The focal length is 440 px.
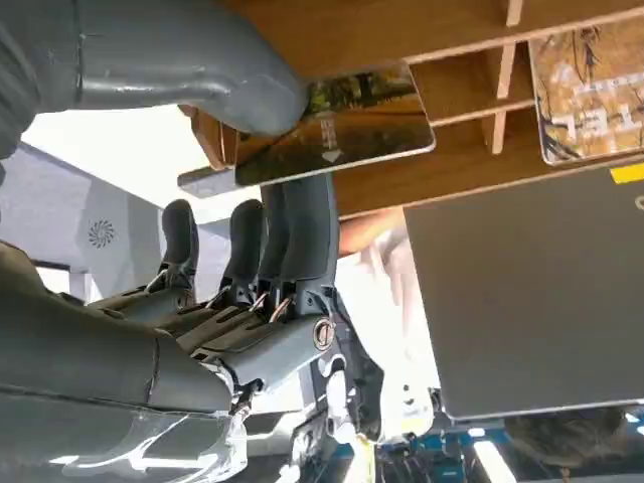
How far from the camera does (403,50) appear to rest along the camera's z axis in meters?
0.134

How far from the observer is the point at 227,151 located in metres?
0.161

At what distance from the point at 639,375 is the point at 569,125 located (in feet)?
0.638

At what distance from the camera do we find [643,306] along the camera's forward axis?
0.905 ft

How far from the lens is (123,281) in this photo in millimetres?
1401

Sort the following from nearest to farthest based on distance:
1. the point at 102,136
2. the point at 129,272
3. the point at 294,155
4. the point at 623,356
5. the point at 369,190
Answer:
1. the point at 294,155
2. the point at 369,190
3. the point at 623,356
4. the point at 102,136
5. the point at 129,272

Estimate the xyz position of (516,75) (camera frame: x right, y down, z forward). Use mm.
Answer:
(65, -56, 150)

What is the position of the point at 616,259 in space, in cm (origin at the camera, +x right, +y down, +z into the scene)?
(18.9, 1.1, 29.0)

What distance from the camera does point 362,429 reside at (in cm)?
190.2

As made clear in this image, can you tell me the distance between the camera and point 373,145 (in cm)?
11.7

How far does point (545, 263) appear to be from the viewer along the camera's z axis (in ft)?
0.980

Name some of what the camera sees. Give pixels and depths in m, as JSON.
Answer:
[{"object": "card", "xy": [323, 125], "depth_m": 0.124}]

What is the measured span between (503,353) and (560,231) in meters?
0.093

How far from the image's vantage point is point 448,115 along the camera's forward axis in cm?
15.1

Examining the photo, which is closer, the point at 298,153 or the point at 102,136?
the point at 298,153

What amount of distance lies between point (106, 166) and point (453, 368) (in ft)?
1.221

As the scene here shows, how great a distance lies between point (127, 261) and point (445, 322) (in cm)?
134.4

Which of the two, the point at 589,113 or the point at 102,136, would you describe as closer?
the point at 589,113
